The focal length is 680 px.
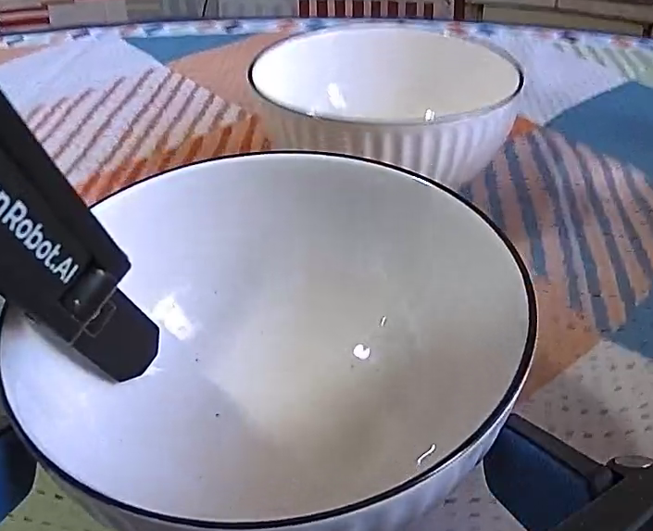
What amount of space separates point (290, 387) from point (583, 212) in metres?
0.205

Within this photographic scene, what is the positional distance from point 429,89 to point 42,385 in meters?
0.253

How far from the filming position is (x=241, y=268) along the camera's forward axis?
179mm

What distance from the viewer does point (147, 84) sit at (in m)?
0.459

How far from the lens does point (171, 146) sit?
0.379 meters

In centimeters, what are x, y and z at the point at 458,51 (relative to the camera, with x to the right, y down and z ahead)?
(6.7, -10.6, 33.0)

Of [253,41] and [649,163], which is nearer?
[649,163]

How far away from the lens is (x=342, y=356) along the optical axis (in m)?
0.171

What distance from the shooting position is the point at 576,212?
0.315 metres

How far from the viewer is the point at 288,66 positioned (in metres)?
0.329

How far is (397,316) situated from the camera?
0.554ft

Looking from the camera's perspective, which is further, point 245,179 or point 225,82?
point 225,82

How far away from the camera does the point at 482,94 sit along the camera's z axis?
0.309 metres

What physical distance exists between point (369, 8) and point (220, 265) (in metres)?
1.164

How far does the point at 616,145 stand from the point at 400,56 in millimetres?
137

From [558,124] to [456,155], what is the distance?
152mm

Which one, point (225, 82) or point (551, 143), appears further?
point (225, 82)

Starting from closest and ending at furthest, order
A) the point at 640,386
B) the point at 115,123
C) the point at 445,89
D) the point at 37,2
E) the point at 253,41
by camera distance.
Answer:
the point at 640,386 < the point at 445,89 < the point at 115,123 < the point at 253,41 < the point at 37,2

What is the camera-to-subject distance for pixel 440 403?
0.151 metres

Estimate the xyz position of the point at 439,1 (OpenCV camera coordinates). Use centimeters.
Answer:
(21.7, -48.7, 121.0)

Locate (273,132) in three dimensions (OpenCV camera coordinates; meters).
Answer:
(-0.022, -0.056, 0.287)

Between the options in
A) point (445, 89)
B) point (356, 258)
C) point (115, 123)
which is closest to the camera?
point (356, 258)
